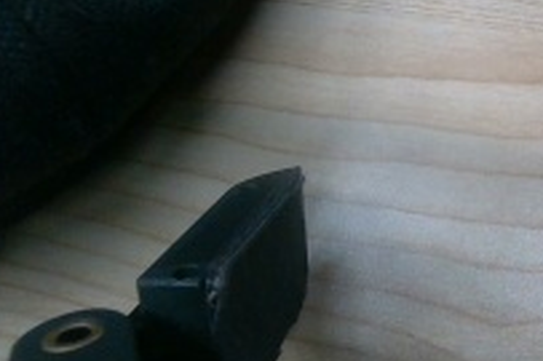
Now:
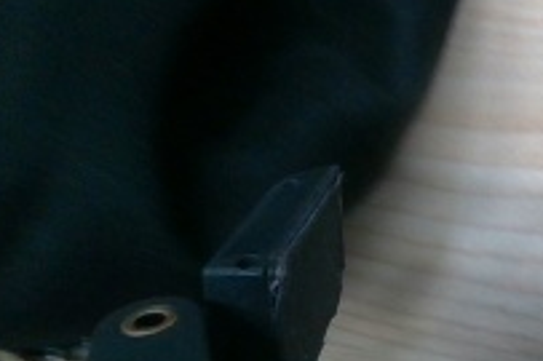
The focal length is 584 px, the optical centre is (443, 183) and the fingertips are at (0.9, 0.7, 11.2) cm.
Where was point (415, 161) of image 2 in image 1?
[235, 111]
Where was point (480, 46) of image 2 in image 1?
out of view
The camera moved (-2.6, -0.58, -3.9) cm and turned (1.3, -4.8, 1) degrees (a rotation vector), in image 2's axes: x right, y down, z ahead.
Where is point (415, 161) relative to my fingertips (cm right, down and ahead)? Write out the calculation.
Same point in image 1: (235, 111)
Lens distortion: small
Without the rotation = (235, 111) rotated by (-1.3, 4.8, -1) degrees = (288, 129)
Shift in x = 288 - 415 = -127 px
Pixels from centre = 288 - 443 = -155 px
Depth = (focal length * move right - pixels from centre * move ahead) / shift = (584 * (-2.6) - (-155) * (-3.9)) / (-127) = (-1518.4 - 604.5) / (-127) = -2122.9 / (-127) = 16.7 cm
Right of the camera = (x - centre x) * depth / focal length = (415 - 443) * 16.7 / 584 = -0.8 cm
Down from the camera = (y - centre y) * depth / focal length = (161 - 183) * 16.7 / 584 = -0.6 cm
Offset = (right, down, depth) - fingertips = (-0.8, -0.6, 16.7) - (0.9, 0.7, 11.2) = (-1.7, -1.3, 5.5) cm
Between the fingers? no
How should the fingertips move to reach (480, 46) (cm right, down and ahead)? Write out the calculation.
Same point in image 1: out of view, so can't triangulate
Estimated depth: about 18.7 cm
Right of the camera = (x - centre x) * depth / focal length = (480 - 443) * 18.7 / 584 = 1.2 cm
Down from the camera = (y - centre y) * depth / focal length = (46 - 183) * 18.7 / 584 = -4.4 cm
Offset = (right, down, depth) - fingertips = (1.2, -4.4, 18.7) - (0.9, 0.7, 11.2) = (0.3, -5.1, 7.5) cm
Between the fingers? no
